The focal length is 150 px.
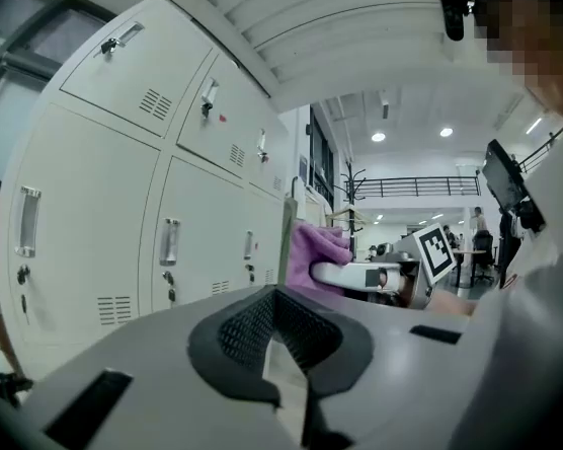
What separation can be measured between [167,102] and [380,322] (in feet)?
1.654

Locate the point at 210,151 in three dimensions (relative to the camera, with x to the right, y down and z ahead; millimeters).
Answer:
(-204, -209, 381)

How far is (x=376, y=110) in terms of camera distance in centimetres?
349.9

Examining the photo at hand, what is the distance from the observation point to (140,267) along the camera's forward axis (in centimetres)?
24.2

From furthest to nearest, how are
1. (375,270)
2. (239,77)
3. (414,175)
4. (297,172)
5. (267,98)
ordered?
(414,175), (297,172), (267,98), (239,77), (375,270)

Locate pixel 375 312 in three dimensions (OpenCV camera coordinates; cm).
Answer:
(5.1, 4.8, 7.1)

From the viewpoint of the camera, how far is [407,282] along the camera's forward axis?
0.148m

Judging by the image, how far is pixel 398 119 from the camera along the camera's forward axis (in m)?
3.483

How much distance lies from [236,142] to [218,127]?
0.291 ft

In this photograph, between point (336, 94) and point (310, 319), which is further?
point (336, 94)

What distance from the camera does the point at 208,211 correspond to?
0.399 meters

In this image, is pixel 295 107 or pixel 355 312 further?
pixel 295 107

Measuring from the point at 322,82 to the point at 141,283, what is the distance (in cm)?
188.8

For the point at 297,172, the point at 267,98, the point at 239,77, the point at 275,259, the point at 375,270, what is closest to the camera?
the point at 375,270

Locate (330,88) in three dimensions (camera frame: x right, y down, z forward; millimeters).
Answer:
(494, -1298, 1121)

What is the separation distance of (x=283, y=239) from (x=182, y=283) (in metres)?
1.007

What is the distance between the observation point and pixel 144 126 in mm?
216

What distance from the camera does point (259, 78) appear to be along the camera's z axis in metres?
1.101

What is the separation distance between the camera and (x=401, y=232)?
508.1cm

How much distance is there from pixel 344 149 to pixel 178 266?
265.78 inches

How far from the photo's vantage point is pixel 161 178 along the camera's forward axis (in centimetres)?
27.4

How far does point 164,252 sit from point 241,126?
0.487 meters

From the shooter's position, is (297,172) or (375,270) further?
(297,172)
